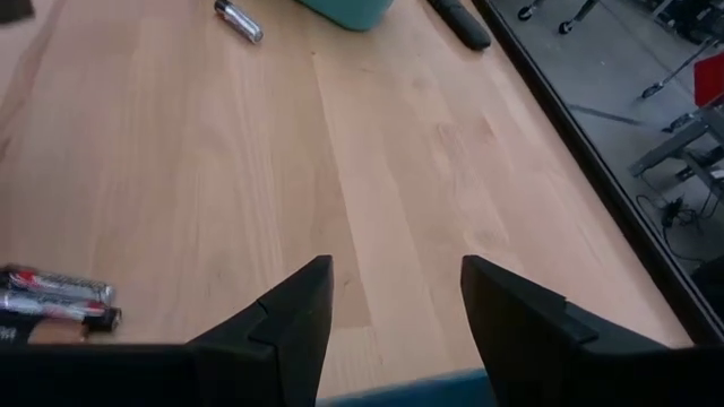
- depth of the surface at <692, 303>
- ~32.5 cm
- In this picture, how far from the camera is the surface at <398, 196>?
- ~28.2 cm
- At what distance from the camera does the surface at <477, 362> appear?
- ~22.6 cm
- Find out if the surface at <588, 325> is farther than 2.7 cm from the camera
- yes
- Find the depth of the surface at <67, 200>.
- ~18.9 cm
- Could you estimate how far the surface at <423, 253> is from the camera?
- ~25.8 cm
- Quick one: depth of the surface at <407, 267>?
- ~24.7 cm
